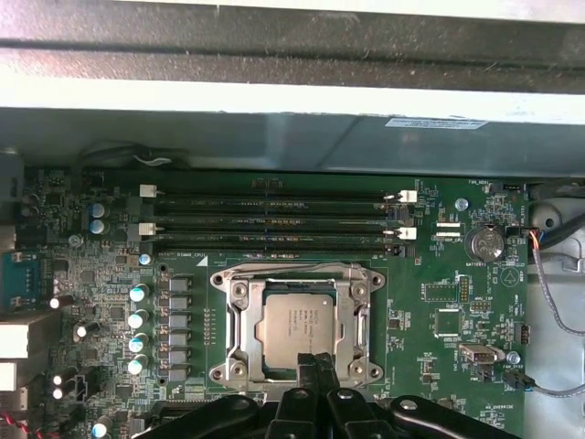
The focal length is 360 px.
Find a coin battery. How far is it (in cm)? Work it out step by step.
Position in the image: (483, 243)
Edge pixels: (464, 243), (504, 243)
Apparent size = 504 − 464 = 40 px
True size ≈ 2.3 cm
Distance from the camera = focal length × true size ÷ apparent size = 360 × 2.3 ÷ 40 = 20.7 cm
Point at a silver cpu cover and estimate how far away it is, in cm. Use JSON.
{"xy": [235, 315], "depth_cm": 20.7}
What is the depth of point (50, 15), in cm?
6.1
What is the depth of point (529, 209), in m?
0.24
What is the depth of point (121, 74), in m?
0.06
